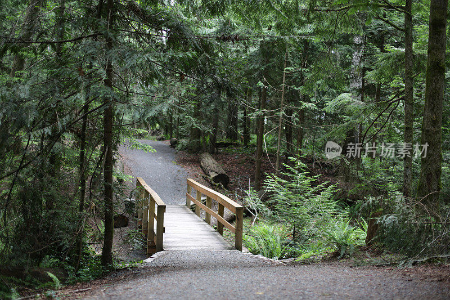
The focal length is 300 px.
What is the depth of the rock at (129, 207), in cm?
541.0
